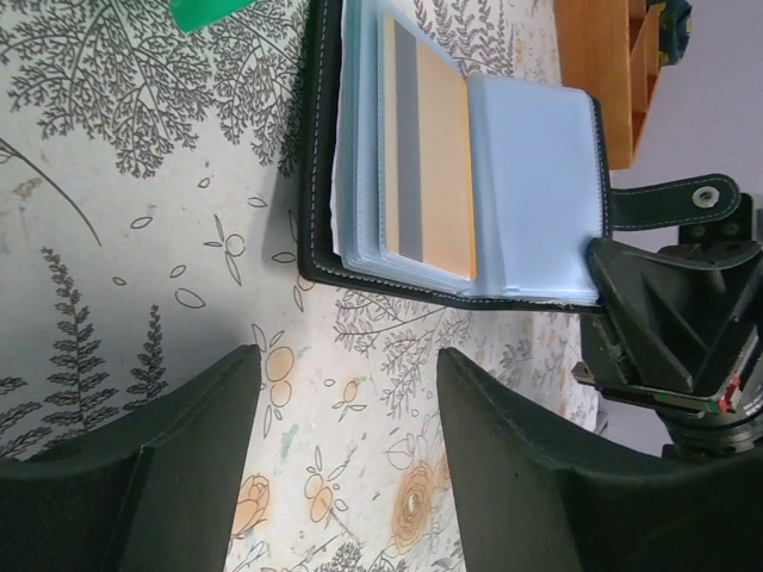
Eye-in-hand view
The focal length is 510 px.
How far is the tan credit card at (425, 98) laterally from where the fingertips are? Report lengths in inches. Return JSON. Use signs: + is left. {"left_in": -1.1}
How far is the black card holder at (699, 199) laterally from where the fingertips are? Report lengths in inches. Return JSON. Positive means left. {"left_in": -5.9}
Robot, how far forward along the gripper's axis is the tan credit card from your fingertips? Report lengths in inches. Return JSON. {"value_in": 3.7}
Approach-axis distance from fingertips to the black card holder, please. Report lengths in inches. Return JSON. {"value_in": 3.5}
